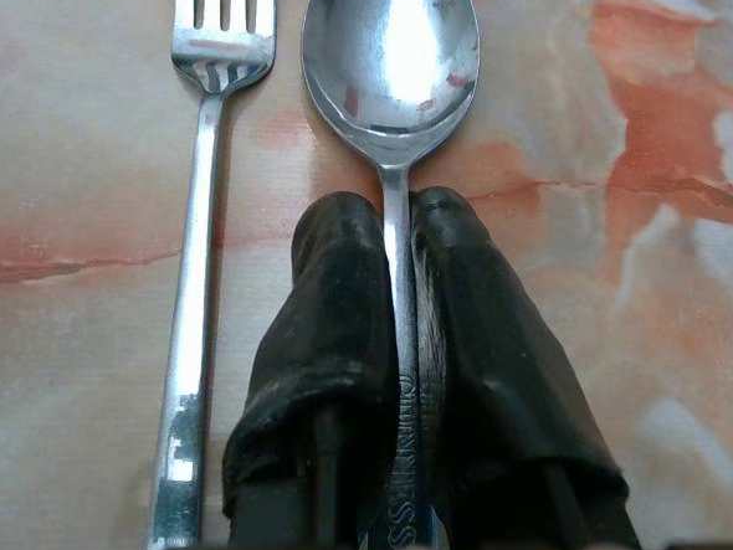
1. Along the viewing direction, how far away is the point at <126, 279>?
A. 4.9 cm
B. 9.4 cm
B.
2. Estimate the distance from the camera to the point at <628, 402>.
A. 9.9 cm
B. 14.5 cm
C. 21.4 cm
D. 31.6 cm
A.
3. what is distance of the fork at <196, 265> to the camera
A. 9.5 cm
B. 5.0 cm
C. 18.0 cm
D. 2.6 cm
A.
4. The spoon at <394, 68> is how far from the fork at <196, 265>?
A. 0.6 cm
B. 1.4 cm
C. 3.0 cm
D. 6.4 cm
D.
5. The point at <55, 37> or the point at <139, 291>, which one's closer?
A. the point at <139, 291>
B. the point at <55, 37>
A.
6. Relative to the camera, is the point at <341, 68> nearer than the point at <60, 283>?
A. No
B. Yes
A.
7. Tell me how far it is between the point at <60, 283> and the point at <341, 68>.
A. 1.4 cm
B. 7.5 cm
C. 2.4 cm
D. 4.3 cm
B.
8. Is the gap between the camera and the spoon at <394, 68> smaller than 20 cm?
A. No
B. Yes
B.
